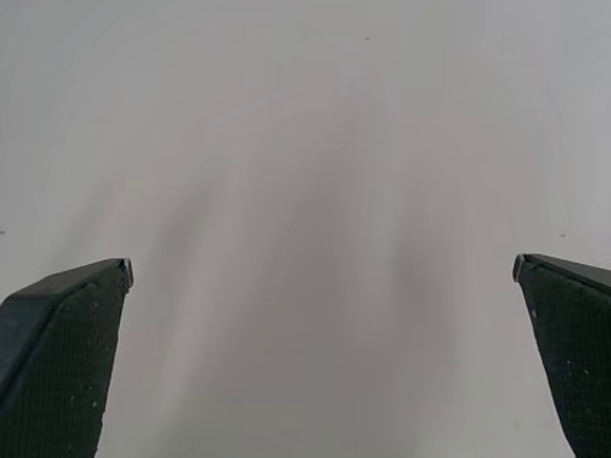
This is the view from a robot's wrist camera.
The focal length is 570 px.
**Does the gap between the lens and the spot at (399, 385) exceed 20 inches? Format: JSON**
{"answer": false}

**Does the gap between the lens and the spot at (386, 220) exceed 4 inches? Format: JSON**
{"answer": true}

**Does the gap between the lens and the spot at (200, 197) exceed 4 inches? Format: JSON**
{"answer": true}

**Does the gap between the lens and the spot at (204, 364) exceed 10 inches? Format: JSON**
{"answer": false}

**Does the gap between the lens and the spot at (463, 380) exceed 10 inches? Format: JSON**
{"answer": false}

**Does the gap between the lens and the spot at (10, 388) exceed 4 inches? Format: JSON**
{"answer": false}

